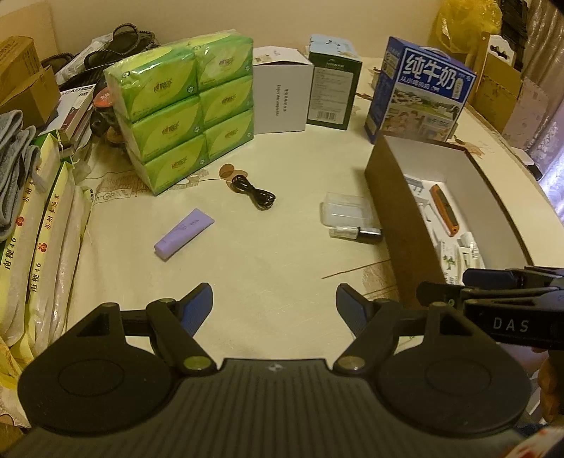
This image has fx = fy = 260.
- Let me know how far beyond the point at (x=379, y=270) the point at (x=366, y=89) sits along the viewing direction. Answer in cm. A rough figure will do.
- I'd say 45 centimetres.
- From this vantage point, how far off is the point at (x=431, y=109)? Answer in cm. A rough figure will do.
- Around 52 centimetres.
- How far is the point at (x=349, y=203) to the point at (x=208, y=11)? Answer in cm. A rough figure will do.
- About 104 centimetres apart.
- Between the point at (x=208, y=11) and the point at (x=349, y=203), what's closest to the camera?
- It looks like the point at (x=349, y=203) is nearer.
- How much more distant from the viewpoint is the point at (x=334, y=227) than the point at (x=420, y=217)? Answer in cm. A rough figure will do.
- I'd say 11 centimetres.
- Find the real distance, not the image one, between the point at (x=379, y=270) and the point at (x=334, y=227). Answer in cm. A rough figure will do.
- The distance is about 11 centimetres.
